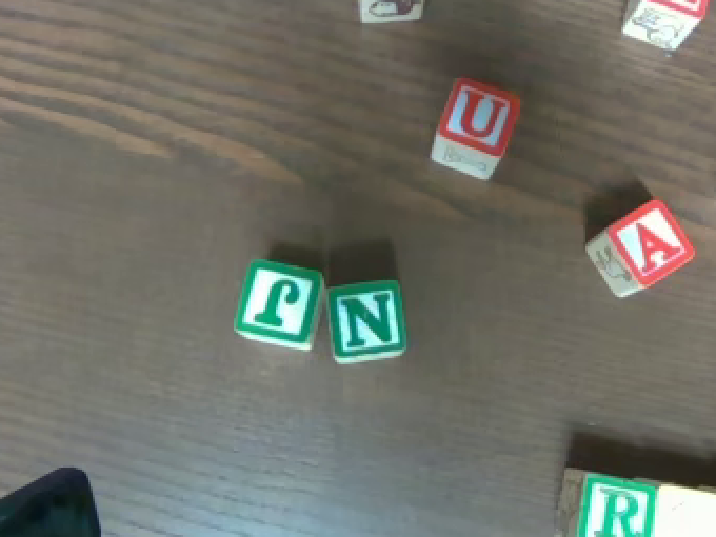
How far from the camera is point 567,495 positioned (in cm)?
28.4

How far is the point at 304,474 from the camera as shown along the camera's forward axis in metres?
0.293

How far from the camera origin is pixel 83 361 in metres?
0.303

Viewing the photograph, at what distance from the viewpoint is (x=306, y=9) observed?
336 mm

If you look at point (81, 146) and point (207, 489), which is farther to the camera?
point (81, 146)

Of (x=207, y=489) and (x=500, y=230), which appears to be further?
(x=500, y=230)

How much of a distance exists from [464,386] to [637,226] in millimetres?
102

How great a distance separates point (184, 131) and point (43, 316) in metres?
0.102

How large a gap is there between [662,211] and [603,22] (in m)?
0.113

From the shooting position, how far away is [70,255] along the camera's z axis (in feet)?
1.024

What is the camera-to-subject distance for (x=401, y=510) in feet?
0.949

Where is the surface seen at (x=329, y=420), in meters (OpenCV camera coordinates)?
(-0.011, 0.065, 0.297)

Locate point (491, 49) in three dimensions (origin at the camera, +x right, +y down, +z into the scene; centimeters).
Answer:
(6.6, -10.8, 33.1)

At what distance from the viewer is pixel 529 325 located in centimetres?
30.4

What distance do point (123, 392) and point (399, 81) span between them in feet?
0.616

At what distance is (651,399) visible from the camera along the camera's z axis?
297 millimetres

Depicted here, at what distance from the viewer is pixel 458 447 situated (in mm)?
294

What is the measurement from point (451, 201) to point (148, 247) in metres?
0.138

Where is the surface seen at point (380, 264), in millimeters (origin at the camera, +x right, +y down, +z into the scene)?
(11, -2, 310)

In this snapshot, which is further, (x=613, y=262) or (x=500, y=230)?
(x=500, y=230)

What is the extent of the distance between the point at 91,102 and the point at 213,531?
7.84 inches
